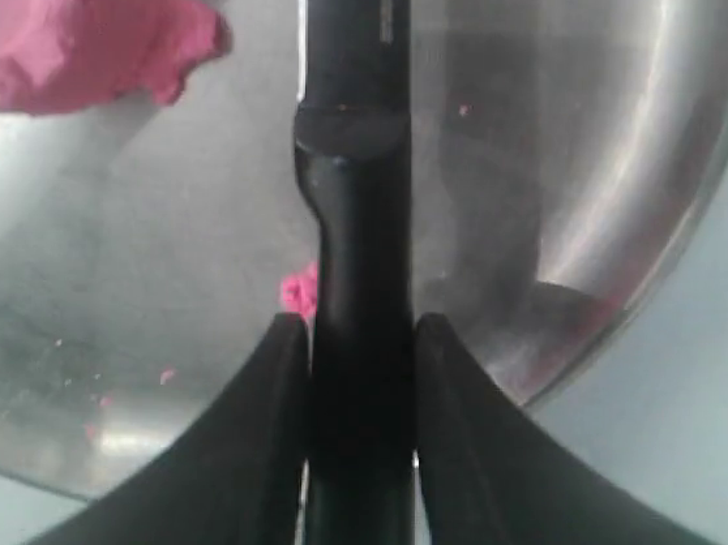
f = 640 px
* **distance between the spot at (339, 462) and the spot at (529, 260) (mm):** 76
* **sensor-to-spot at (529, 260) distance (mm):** 162
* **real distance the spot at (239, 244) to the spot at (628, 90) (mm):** 102
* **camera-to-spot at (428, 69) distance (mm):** 154
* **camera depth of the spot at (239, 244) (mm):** 169
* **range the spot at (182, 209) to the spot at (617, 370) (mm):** 121
